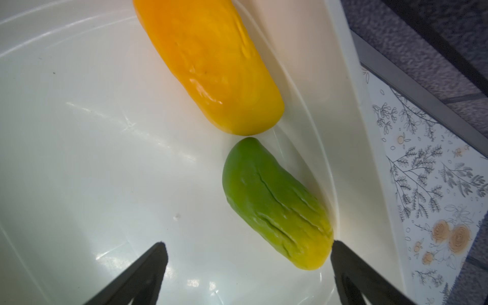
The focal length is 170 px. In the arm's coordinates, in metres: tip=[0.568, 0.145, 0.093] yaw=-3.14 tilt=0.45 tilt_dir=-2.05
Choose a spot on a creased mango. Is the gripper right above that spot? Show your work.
Creased mango: pixel (275, 209)
Going straight down, the gripper lands at: (231, 207)
Offset right in the image ≈ 0.025 m
Offset up in the image ≈ 0.013 m
Image right, in the arm's axes = (cos(yaw), sin(yaw)) = (cos(-3.14), sin(-3.14)) = (-1.000, -0.002)
Image up, in the arm's axes = (-sin(yaw), cos(yaw)) = (0.002, -1.000)
Move = offset right * image right + offset up * image up = 0.025 * (-1.000, -0.002) + 0.013 * (0.002, -1.000) = (-0.025, -0.013) m
Target = tip + move = (0.568, 0.145) + (-0.025, -0.013) = (0.543, 0.132) m
Length of the move = sqrt((-0.025)^2 + (-0.013)^2) = 0.028 m
Lined up (within 0.02 m)? 0.028 >= 0.02, so no
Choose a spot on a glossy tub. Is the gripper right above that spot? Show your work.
Glossy tub: pixel (79, 132)
Going straight down, the gripper lands at: (231, 207)
Offset right in the image ≈ -0.117 m
Offset up in the image ≈ 0.061 m
Image right, in the arm's axes = (cos(yaw), sin(yaw)) = (cos(-3.14), sin(-3.14)) = (-1.000, -0.002)
Image up, in the arm's axes = (-sin(yaw), cos(yaw)) = (0.002, -1.000)
Move = offset right * image right + offset up * image up = -0.117 * (-1.000, -0.002) + 0.061 * (0.002, -1.000) = (0.117, -0.061) m
Target = tip + move = (0.568, 0.145) + (0.117, -0.061) = (0.685, 0.084) m
Length of the move = sqrt(0.117^2 + (-0.061)^2) = 0.132 m
Lined up (within 0.02 m)? 0.132 >= 0.02, so no
